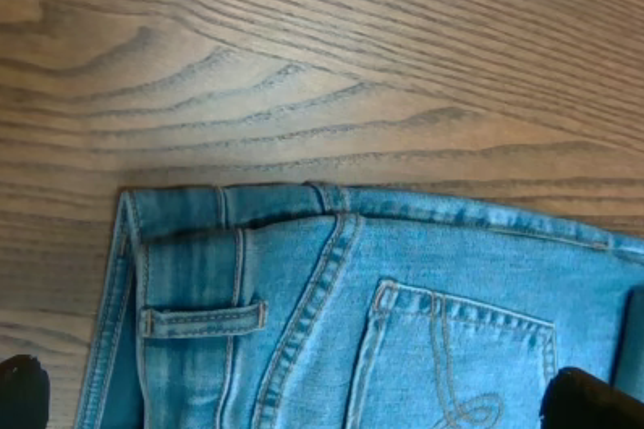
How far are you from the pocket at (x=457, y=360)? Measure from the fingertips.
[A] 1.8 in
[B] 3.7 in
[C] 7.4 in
C
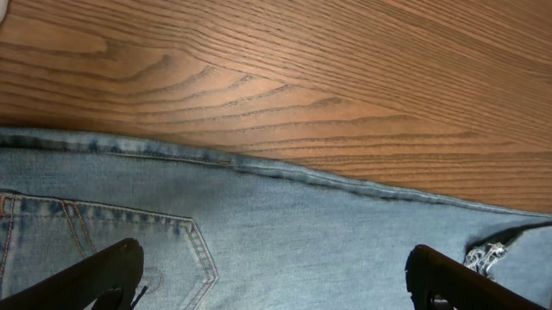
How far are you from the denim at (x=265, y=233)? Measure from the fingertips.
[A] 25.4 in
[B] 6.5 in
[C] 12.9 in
B
